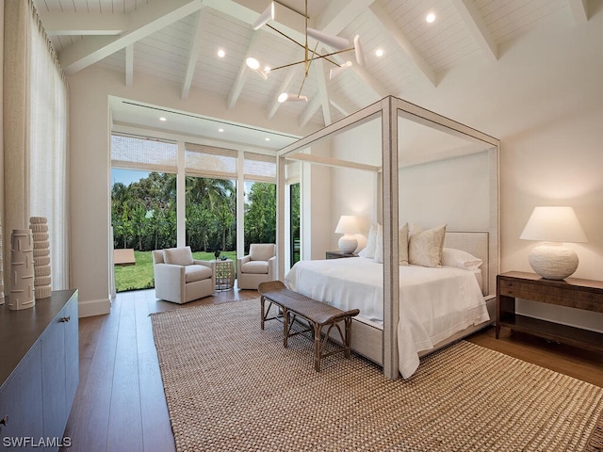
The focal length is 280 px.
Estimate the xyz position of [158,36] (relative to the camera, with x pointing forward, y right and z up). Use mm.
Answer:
(3695, -1859, 2472)

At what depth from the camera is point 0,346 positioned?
1.08 meters

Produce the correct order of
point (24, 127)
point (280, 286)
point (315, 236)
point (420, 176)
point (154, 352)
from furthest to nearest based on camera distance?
point (315, 236) → point (420, 176) → point (280, 286) → point (154, 352) → point (24, 127)

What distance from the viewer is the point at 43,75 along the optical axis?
268 cm

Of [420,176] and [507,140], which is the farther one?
[420,176]

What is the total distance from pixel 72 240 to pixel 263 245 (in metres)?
2.97

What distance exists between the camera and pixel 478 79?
12.0 feet

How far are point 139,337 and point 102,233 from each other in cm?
170

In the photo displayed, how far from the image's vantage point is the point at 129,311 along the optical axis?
3900 mm

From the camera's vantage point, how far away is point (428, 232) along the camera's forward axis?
3.47 m

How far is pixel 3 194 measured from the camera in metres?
2.02

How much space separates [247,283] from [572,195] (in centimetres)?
453

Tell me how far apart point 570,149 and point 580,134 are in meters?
0.15

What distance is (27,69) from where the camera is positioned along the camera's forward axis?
2.18 metres

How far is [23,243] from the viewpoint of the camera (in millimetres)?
1576

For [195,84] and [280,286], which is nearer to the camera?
[280,286]

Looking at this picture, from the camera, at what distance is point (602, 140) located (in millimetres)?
2734

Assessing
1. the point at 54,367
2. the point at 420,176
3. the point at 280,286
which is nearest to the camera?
the point at 54,367

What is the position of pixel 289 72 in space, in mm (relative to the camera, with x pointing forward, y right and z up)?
(4598, -191, 2496)

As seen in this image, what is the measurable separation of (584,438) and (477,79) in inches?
148

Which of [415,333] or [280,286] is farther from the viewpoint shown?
[280,286]

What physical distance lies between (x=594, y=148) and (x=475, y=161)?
1.08 metres

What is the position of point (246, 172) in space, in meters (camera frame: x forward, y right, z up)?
(6.16, -1.20, 1.16)
